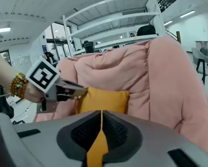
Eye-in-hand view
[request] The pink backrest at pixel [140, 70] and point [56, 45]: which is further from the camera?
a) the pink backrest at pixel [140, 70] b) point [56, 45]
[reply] b
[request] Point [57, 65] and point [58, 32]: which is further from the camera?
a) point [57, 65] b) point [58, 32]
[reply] b
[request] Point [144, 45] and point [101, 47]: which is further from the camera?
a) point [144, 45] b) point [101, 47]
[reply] b
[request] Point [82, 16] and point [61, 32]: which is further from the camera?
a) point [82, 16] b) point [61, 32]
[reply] b
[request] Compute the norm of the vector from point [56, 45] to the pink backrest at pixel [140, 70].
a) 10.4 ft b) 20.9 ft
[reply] b
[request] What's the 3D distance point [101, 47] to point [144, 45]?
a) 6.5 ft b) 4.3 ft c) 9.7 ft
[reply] b
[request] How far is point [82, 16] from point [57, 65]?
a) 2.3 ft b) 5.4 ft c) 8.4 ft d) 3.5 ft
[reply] b
